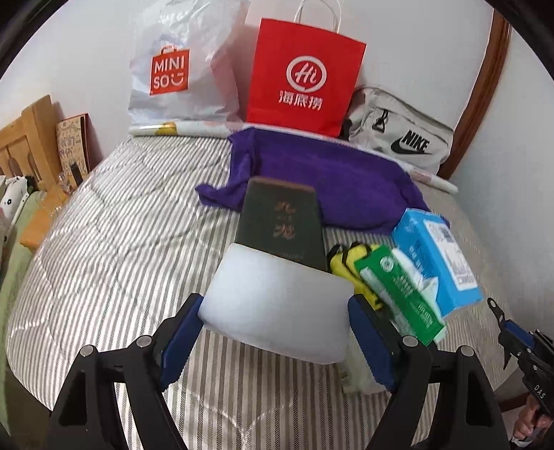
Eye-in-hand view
Q: What's the camera's distance to the point at (365, 281)? Roughly is fine. Reply in plain English.
A: Roughly 210 millimetres from the viewpoint.
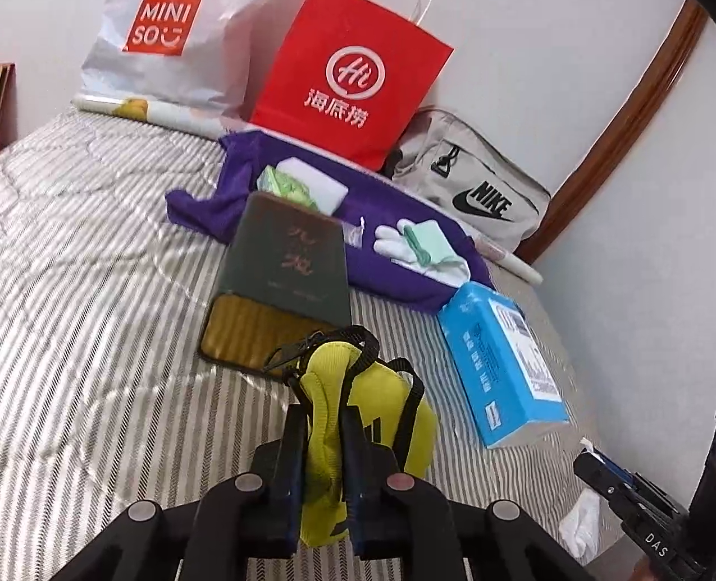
Q: What's the camera's distance to the point at (227, 139)? Roughly is fine. Reply in plain English.
A: Roughly 379 millimetres from the viewpoint.
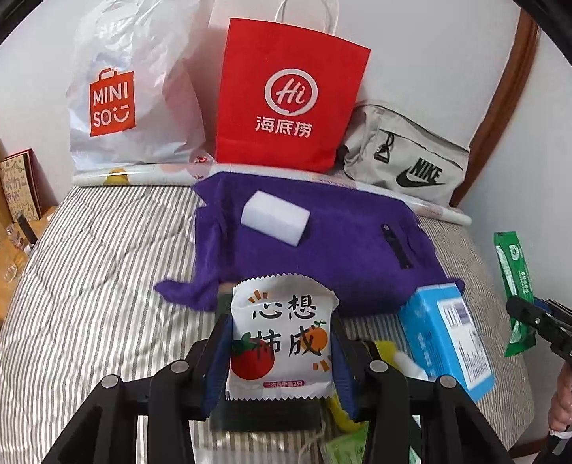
Q: What's the camera's distance to the point at (330, 426)? Roughly is fine. Reply in plain English.
A: Roughly 173 millimetres from the viewpoint.
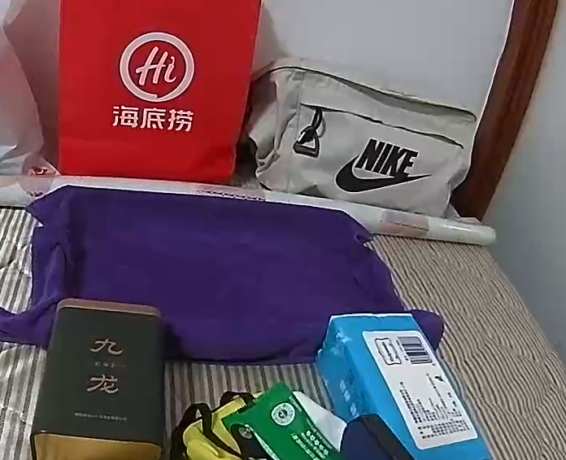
Q: What's the camera's distance to the point at (376, 370)? Roughly is fine. Reply in plain English.
A: Roughly 372 millimetres from the viewpoint.
